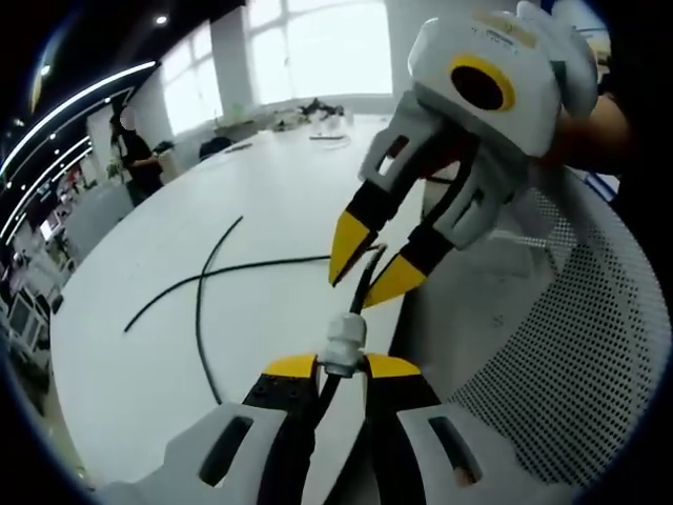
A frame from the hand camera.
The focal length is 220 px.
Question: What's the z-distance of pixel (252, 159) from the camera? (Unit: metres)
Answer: 0.839

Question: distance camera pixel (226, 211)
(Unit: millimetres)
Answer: 509

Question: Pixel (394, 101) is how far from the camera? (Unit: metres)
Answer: 1.703

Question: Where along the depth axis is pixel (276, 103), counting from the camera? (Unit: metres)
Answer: 2.061

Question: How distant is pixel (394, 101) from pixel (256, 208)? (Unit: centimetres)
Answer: 193.7

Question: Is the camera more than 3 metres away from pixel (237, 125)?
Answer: nope

